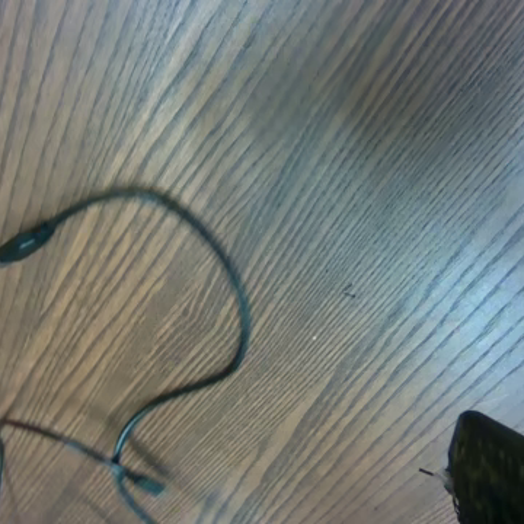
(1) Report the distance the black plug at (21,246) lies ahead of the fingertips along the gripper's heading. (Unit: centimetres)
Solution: I'd say 17.9 centimetres.
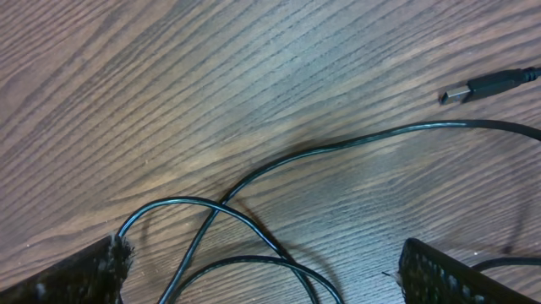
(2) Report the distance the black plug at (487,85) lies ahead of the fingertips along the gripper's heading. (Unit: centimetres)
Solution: I'd say 9.4 centimetres.
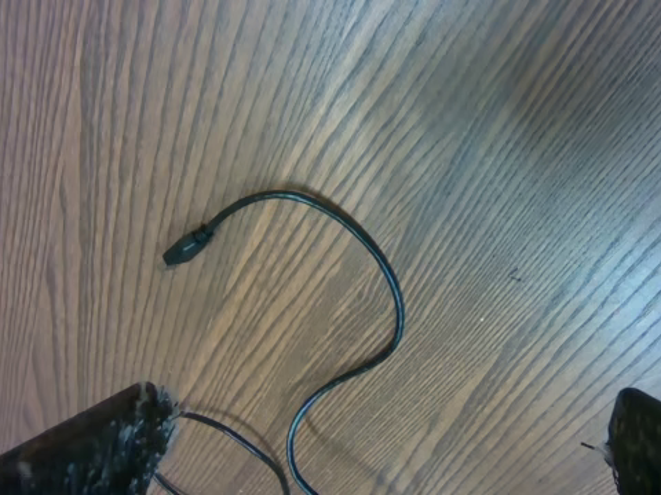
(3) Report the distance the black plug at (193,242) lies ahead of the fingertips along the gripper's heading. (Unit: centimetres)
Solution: I'd say 18.0 centimetres.
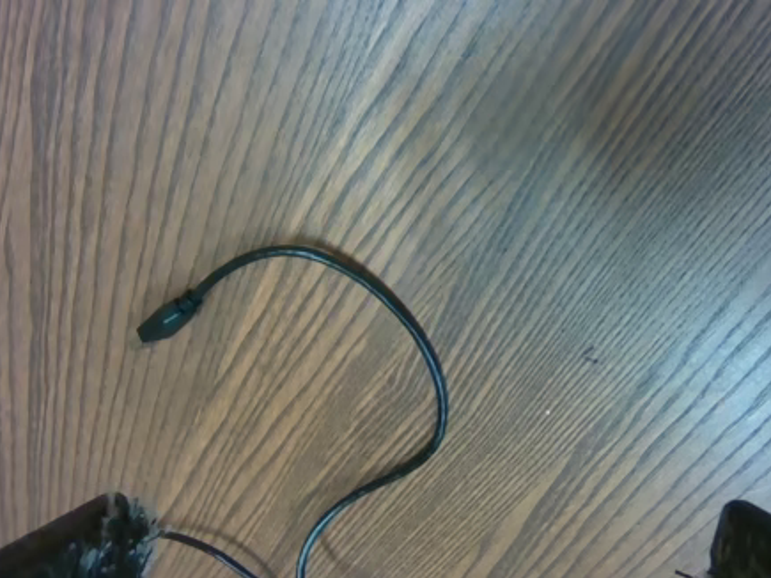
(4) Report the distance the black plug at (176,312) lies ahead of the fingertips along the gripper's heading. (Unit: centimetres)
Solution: I'd say 18.0 centimetres.
